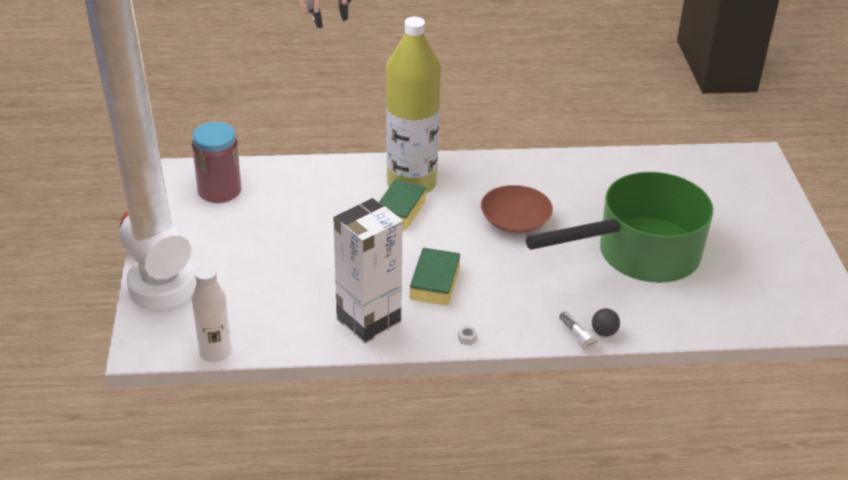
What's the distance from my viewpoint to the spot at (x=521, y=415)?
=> Looks like 2.84 meters.
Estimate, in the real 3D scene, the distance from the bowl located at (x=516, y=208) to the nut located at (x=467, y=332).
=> Close to 0.32 meters.
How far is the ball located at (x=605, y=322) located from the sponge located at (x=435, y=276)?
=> That's roughly 0.27 meters.
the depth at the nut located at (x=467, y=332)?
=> Looks like 1.77 meters.
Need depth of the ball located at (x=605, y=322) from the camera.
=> The depth is 1.75 meters.
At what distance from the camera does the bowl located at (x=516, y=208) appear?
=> The depth is 2.01 meters.
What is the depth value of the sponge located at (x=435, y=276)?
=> Maybe 1.83 meters.
